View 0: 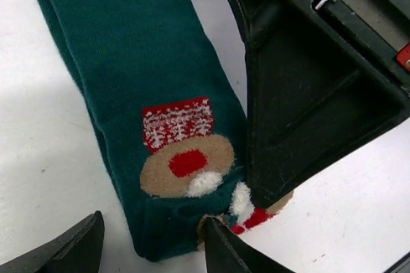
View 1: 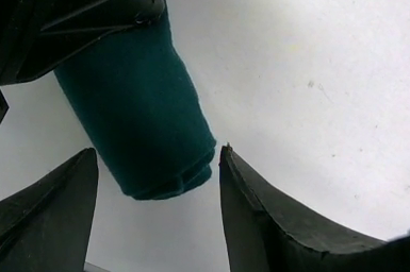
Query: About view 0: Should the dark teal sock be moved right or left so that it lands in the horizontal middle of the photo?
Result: Right.
